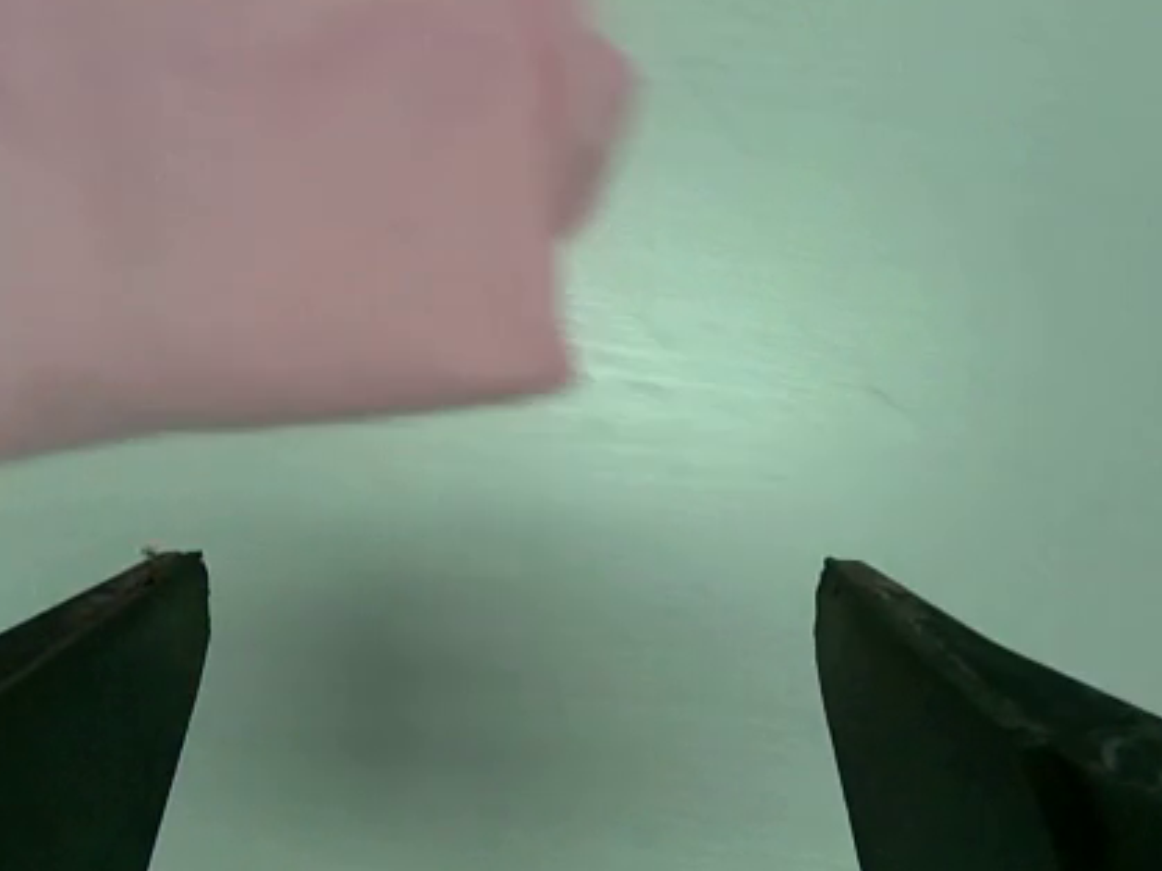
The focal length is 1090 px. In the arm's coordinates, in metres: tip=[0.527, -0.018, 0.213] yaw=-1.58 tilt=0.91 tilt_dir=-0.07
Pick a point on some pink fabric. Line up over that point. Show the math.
Pink fabric: pixel (206, 95)
Going straight down, the gripper lands at: (483, 527)
Error right in the picture: about -0.087 m
Error up in the picture: about 0.136 m
Picture right, in the arm's axes = (cos(yaw), sin(yaw)) = (cos(-1.58), sin(-1.58)) = (-0.009, -1.000)
Picture up, in the arm's axes = (-sin(yaw), cos(yaw)) = (1.000, -0.009)
Move = error right * picture right + error up * picture up = -0.087 * (-0.009, -1.000) + 0.136 * (1.000, -0.009) = (0.137, 0.086) m
Target = tip + move = (0.527, -0.018) + (0.137, 0.086) = (0.664, 0.068) m
Length of the move = sqrt(0.137^2 + 0.086^2) = 0.162 m
Already lined up (within 0.02 m)? 0.162 >= 0.02, so no
